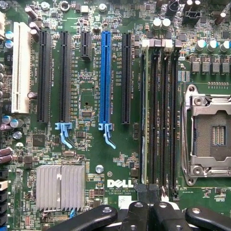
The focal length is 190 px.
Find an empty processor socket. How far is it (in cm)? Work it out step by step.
Location: (218, 132)
Edges: (217, 95), (218, 177)
Size in the image = sqrt((218 - 217)^2 + (177 - 95)^2) = 82 px
Real size ≈ 8.3 cm
Distance from the camera = focal length * real size / size in the image = 190 * 8.3 / 82 = 19.2 cm
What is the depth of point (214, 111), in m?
0.189
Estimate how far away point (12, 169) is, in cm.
18.9
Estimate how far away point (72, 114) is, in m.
0.192
